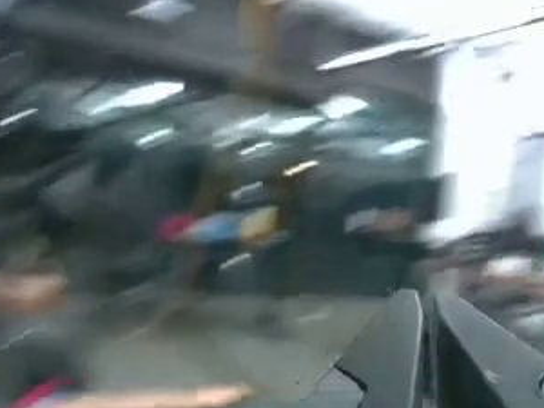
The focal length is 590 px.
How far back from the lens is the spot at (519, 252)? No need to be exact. 3.85 meters
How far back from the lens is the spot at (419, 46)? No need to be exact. 4.76 meters
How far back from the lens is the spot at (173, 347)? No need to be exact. 4.21 meters
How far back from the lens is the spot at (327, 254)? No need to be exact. 5.01 meters
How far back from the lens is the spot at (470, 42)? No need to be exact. 4.47 meters
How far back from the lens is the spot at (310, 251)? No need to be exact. 5.03 meters
